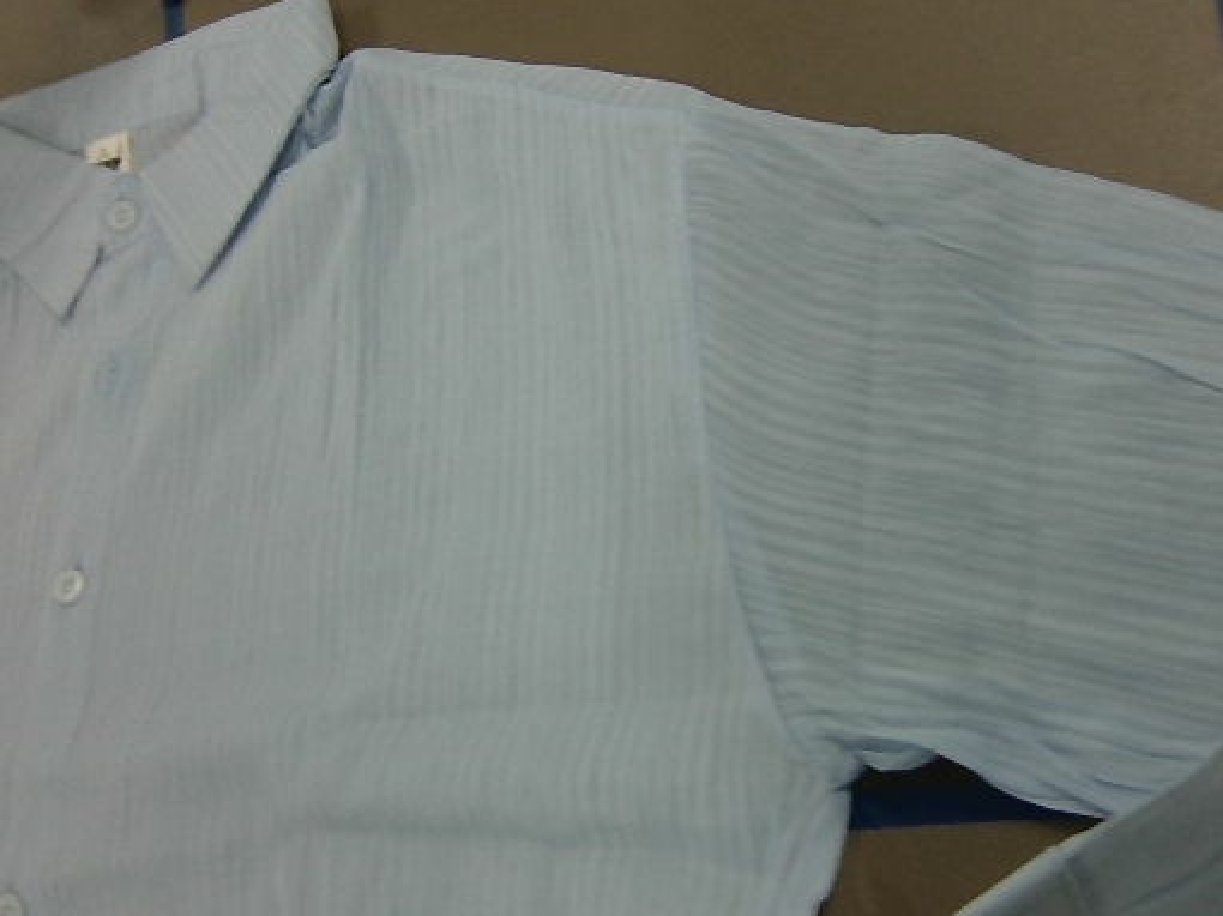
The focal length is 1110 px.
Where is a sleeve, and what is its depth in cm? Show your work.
Position in the image: (1085, 456)
Endpoints: (1026, 797), (1134, 190)
Apparent span = sqrt((1134 - 1026)**2 + (797 - 190)**2) = 617 px
True span ~ 16.4 cm
Depth = focal length * true span / apparent span = 1110 * 16.4 / 617 = 29.5 cm
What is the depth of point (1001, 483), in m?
0.296
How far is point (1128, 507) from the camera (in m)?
0.283
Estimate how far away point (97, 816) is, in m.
0.353
